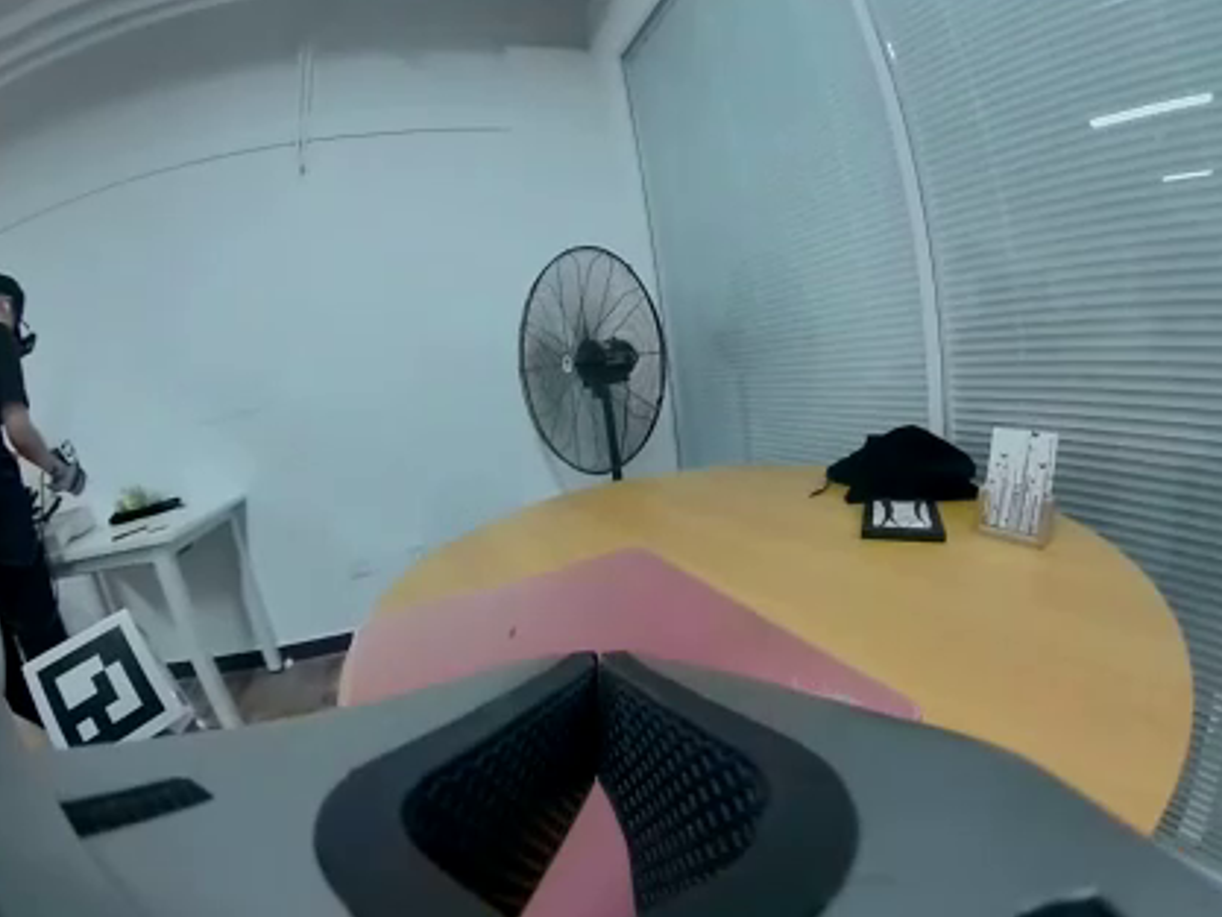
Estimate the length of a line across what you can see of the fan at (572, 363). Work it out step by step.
True size ≈ 47.8 cm
Edges: (523, 363), (663, 363)
Size in the image = 663 - 523 = 140 px
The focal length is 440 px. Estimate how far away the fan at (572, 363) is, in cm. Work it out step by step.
Depth = focal length * true size / size in the image = 440 * 47.8 / 140 = 150.2 cm
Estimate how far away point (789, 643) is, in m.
0.35
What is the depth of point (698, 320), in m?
1.46
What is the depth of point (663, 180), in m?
1.47
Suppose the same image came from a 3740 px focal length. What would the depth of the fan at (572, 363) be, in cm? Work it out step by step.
Depth = focal length * true size / size in the image = 3740 * 47.8 / 140 = 1276.9 cm
